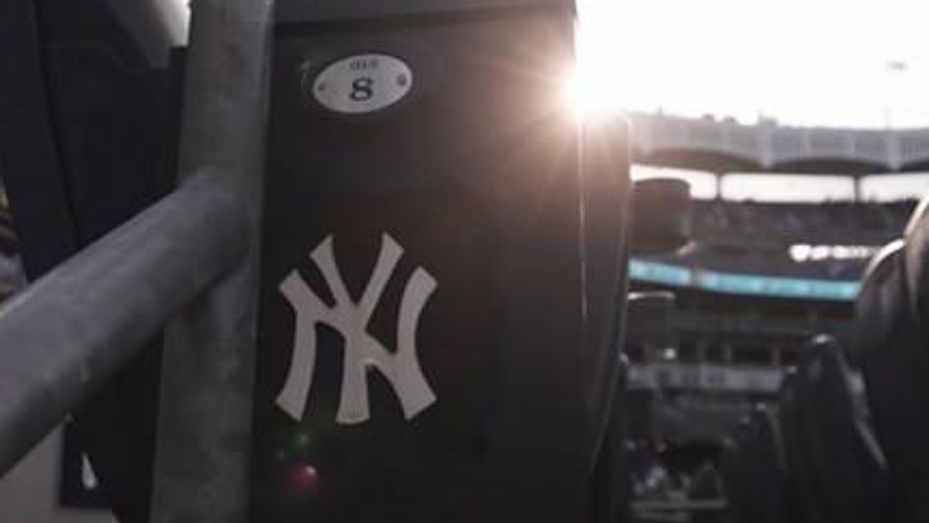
Q: what's the real distance the seat back @ [93, 33] to the white ny logo on seat @ [358, 336]
A. 401 millimetres B. 259 millimetres
A: B. 259 millimetres
Q: What's the depth of the seat back @ [93, 33] in this frame?
A. 394 millimetres B. 828 millimetres C. 187 millimetres D. 89 millimetres
A: B. 828 millimetres
Q: Longest side of the white ny logo on seat @ [358, 336] — how long?
A. 53 millimetres B. 36 millimetres C. 118 millimetres D. 79 millimetres
A: C. 118 millimetres
Q: What's the z-distance of the white ny logo on seat @ [358, 336] from the camera?
A. 2343 millimetres B. 799 millimetres C. 4012 millimetres D. 1368 millimetres
A: B. 799 millimetres
